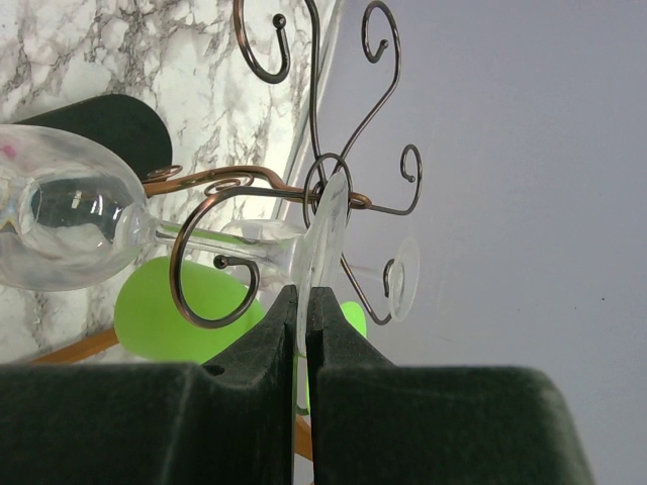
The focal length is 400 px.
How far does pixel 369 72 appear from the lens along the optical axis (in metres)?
0.739

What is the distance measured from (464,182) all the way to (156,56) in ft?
1.473

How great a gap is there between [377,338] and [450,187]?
0.253 meters

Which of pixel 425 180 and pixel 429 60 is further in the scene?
pixel 429 60

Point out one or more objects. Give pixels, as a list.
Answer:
- clear wine glass (61,217)

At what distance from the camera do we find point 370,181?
0.672 m

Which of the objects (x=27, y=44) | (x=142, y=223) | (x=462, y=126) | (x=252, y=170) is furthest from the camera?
(x=462, y=126)

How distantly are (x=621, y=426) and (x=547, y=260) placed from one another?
0.201 m

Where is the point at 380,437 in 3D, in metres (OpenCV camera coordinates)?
(0.004, 0.015, 0.031)

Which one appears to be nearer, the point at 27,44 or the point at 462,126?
the point at 27,44

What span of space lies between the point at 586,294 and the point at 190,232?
0.503 m

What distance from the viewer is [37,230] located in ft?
0.477

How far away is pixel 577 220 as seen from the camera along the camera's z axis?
1.665ft

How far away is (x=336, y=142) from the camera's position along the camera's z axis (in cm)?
72.9

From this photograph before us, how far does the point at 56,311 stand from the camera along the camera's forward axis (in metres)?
0.417

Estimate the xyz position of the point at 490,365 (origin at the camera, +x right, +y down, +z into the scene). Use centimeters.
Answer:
(21.4, 15.6, 51.1)

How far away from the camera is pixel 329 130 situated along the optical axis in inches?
29.31

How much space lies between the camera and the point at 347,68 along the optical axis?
0.767 metres
